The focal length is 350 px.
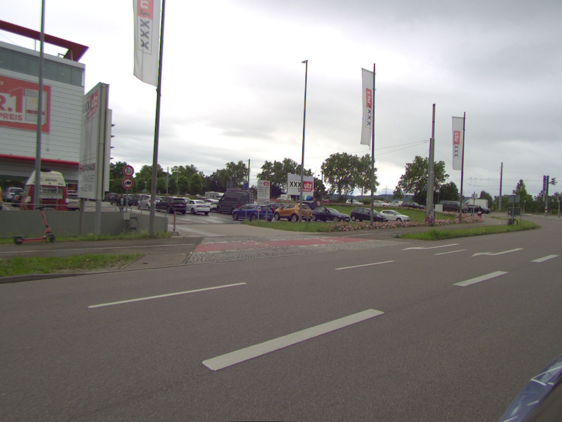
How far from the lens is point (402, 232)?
21.7 meters

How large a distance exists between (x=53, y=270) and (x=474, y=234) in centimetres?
2346

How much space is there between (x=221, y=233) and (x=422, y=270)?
10.4 meters

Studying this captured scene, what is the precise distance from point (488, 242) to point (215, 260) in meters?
14.7

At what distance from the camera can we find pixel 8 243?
409 inches

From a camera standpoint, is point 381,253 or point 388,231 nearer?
point 381,253

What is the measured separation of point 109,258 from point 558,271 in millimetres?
11599

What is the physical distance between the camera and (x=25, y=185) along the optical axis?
728 inches

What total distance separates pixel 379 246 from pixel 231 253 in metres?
7.34

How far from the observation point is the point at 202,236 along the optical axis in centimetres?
1537

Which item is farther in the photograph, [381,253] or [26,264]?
[381,253]

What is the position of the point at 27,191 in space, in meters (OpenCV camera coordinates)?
(-13.04, -0.95, 17.23)

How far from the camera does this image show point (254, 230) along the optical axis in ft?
64.8

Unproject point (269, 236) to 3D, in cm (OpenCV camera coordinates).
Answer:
(-57, 120, 1701)

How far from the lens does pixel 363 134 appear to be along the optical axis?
79.4ft

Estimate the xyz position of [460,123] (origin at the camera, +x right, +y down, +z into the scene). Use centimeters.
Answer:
(1762, -831, 3534)

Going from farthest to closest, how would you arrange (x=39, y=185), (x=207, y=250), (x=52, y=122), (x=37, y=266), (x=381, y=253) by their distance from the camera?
1. (x=52, y=122)
2. (x=39, y=185)
3. (x=381, y=253)
4. (x=207, y=250)
5. (x=37, y=266)

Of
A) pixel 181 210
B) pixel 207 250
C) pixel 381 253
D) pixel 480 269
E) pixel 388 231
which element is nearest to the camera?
pixel 480 269

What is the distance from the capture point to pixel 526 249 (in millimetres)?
14814

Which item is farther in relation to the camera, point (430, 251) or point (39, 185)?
point (39, 185)

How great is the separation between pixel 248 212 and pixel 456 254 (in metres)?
17.6

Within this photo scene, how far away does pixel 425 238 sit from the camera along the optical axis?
19590 mm

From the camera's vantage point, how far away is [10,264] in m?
7.32
